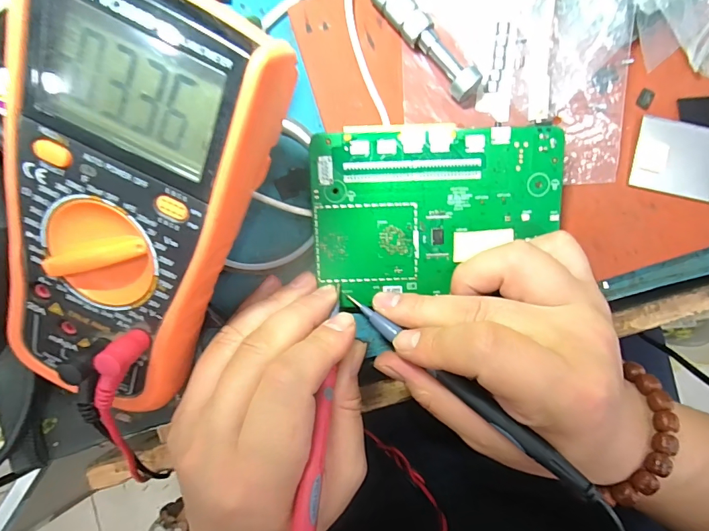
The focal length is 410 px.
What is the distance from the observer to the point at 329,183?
0.701 feet

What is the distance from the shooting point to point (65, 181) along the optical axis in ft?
0.527

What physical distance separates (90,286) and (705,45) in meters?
0.340

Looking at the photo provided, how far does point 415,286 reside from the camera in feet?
0.723

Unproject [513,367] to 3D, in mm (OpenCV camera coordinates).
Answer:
(60, 39, 151)

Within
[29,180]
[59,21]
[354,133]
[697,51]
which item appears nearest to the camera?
[59,21]

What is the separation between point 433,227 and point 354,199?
43mm

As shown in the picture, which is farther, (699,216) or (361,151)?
(699,216)

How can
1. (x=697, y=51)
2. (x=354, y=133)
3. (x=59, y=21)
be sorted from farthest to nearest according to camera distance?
1. (x=697, y=51)
2. (x=354, y=133)
3. (x=59, y=21)

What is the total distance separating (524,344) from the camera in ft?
0.512

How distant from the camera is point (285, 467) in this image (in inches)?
6.08

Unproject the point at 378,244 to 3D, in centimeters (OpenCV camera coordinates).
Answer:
(1.3, -1.1, 21.7)

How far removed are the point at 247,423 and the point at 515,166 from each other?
0.578 ft

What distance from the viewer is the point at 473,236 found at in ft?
0.706

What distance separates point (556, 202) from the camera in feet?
0.701

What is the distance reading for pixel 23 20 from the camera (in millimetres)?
141

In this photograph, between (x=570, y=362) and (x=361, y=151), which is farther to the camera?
(x=361, y=151)

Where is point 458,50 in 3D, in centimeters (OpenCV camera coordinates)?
(5.8, -11.8, 23.3)

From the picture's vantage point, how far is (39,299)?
18.4 cm

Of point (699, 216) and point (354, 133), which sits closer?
point (354, 133)

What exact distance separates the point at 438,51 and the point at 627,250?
0.151 m

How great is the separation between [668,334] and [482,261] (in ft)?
3.246

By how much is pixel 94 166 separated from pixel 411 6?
0.567 feet
